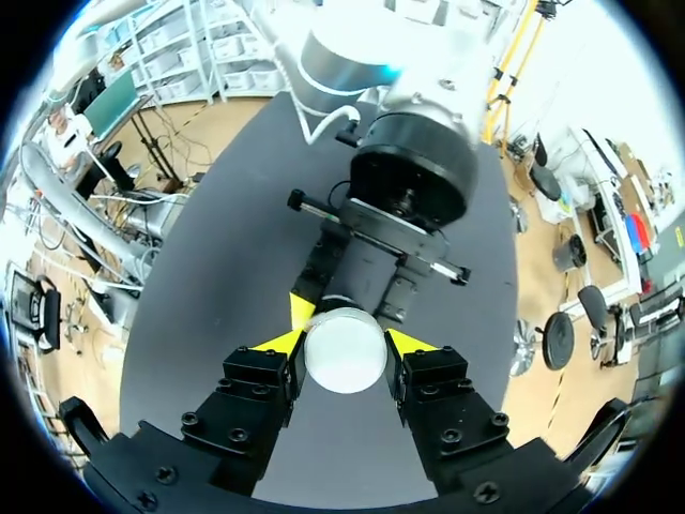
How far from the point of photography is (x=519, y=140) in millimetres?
1685

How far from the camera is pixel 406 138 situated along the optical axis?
0.282 feet

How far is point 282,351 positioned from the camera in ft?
0.28

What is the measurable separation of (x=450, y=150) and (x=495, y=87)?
5.464 feet

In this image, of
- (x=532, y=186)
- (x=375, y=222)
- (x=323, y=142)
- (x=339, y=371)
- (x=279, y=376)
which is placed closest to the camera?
(x=279, y=376)

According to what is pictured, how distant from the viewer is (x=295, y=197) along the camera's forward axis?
16.3 cm

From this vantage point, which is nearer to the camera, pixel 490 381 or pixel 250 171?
pixel 490 381

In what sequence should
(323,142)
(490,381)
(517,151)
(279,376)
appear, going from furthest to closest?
(517,151), (323,142), (490,381), (279,376)

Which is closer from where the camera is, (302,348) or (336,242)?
(302,348)

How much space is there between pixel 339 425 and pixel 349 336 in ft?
0.84

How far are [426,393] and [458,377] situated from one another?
0.63 inches

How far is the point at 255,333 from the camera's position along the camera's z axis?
29.1 centimetres

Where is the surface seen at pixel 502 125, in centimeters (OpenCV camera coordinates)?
(157.9, -129.9, 161.4)

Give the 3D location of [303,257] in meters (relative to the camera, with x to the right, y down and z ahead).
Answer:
(-0.067, 0.006, 0.341)

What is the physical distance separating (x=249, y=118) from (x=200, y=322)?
1.92 meters

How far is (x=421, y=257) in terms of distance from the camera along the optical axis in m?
0.15

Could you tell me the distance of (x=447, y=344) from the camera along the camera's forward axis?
0.30 meters

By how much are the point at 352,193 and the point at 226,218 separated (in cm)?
30.4

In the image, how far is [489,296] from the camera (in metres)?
0.34

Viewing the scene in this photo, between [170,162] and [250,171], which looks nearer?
[250,171]

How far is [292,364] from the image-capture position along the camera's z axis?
8.2 centimetres

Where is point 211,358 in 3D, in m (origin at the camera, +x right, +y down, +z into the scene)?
(-0.204, 0.157, 0.267)

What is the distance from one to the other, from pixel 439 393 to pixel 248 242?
348 millimetres
